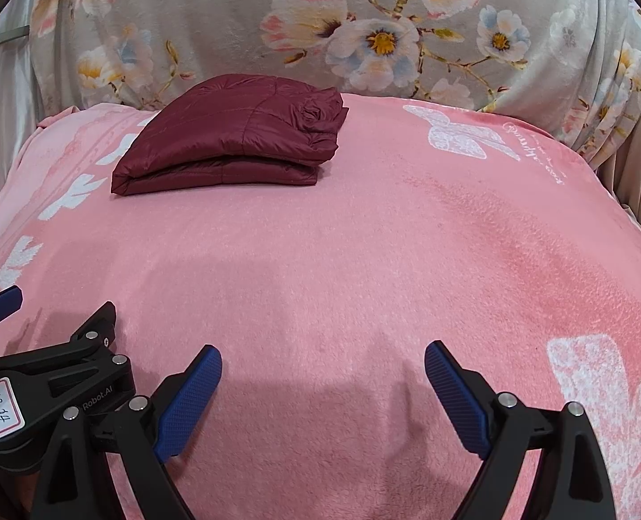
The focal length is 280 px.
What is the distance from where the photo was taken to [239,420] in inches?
4.30

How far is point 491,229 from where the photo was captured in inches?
9.19

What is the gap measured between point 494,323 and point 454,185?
0.193m

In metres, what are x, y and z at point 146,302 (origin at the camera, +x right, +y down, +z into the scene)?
(-0.114, 0.027, 0.153)

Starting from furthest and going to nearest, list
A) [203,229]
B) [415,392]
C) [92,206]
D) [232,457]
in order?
[92,206] → [203,229] → [415,392] → [232,457]

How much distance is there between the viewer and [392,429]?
0.355ft

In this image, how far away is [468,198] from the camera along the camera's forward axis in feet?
0.889

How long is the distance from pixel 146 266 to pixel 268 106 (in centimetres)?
20.8

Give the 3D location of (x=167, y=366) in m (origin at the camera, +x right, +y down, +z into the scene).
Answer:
(-0.083, 0.057, 0.125)

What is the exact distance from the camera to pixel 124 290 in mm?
159

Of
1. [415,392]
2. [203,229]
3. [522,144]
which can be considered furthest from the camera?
[522,144]

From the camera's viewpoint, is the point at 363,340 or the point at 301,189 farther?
the point at 301,189

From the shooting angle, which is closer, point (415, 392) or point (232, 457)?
point (232, 457)

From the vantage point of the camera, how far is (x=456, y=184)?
0.964 feet

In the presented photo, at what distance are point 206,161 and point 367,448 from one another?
27.4cm

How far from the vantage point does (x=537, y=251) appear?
0.218 metres

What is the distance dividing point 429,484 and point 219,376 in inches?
4.41

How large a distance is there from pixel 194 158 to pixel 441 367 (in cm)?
26.3

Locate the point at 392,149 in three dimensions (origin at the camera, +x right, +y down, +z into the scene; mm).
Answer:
(98, -154, 350)

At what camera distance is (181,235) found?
20.4cm

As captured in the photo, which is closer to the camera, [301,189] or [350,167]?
[301,189]

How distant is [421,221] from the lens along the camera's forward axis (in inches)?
9.09

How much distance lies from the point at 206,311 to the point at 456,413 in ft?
0.462
